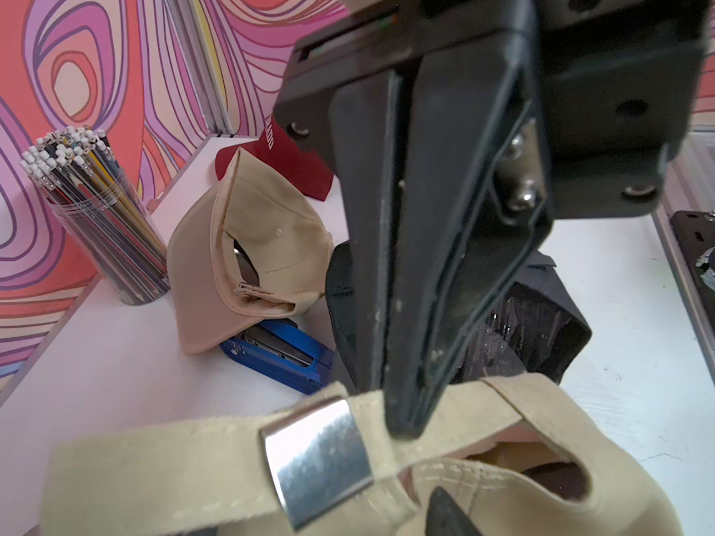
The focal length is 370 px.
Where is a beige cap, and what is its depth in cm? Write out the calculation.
Pixel: (252, 210)
Opposite edges: (180, 345), (302, 195)
Span in the image = √((302 − 180)² + (345 − 195)²) = 193 px
Physical span ≈ 23.0 cm
Distance = focal length × physical span / span in the image = 370 × 23.0 / 193 = 44.1 cm
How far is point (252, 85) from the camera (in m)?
0.724
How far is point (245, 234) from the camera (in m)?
0.455
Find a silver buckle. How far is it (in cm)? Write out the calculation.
Pixel: (315, 448)
Opposite edges: (273, 480), (363, 443)
Span in the image = √((363 − 273)² + (480 − 443)²) = 97 px
Physical span ≈ 1.9 cm
Distance = focal length × physical span / span in the image = 370 × 1.9 / 97 = 7.2 cm
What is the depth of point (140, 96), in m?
0.606
